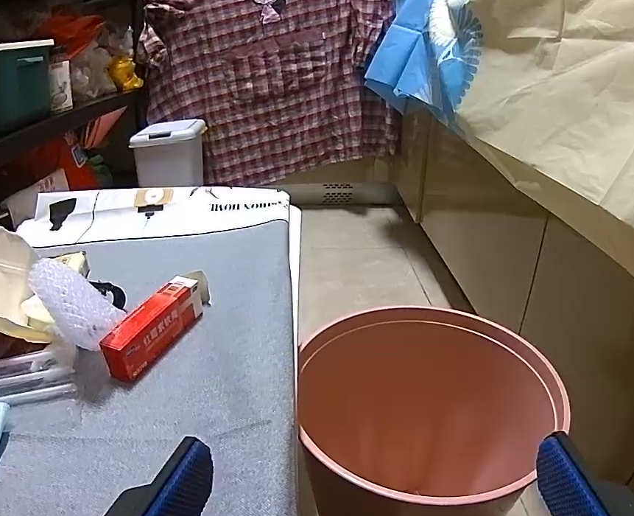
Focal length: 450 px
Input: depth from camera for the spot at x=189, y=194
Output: 66.8 cm.
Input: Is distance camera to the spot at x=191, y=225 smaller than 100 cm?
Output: Yes.
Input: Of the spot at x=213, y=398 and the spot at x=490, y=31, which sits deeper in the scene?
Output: The spot at x=490, y=31.
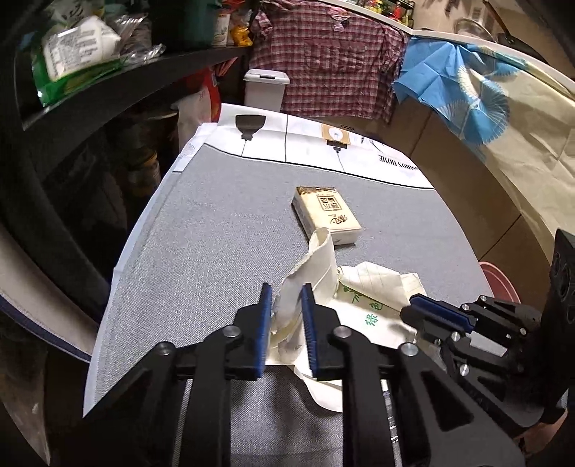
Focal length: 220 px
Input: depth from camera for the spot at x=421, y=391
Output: 4.5 cm.
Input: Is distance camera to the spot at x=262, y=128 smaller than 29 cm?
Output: No.
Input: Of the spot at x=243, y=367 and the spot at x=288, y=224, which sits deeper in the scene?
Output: The spot at x=288, y=224.
